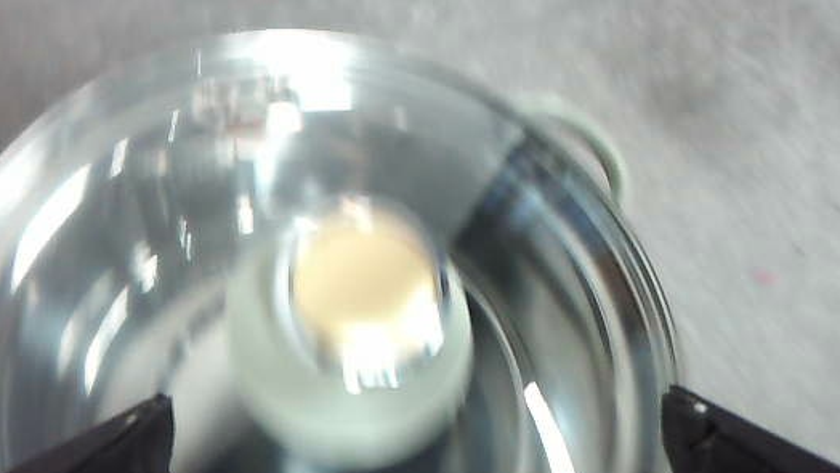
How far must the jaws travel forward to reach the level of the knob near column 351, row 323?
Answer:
0.051 metres
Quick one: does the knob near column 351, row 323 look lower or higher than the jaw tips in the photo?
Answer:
Higher
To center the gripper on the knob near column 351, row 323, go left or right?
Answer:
Left
